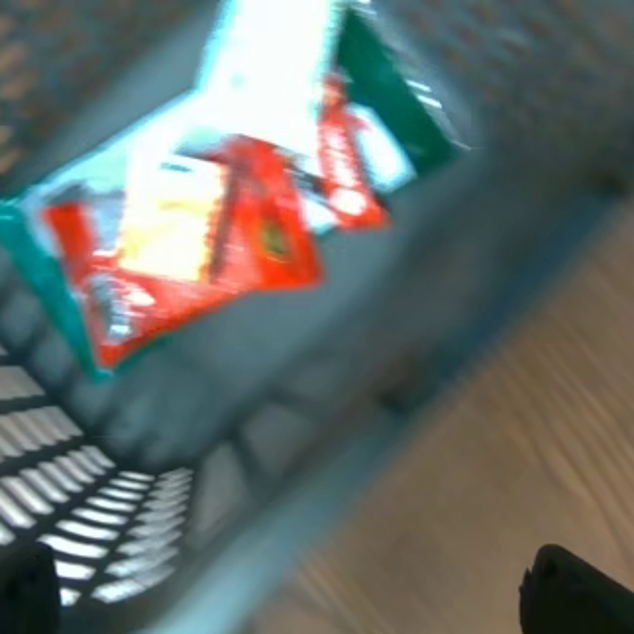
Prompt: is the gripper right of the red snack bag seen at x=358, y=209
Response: no

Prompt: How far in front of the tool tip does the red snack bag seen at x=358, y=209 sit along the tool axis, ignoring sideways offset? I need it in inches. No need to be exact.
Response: 15 in

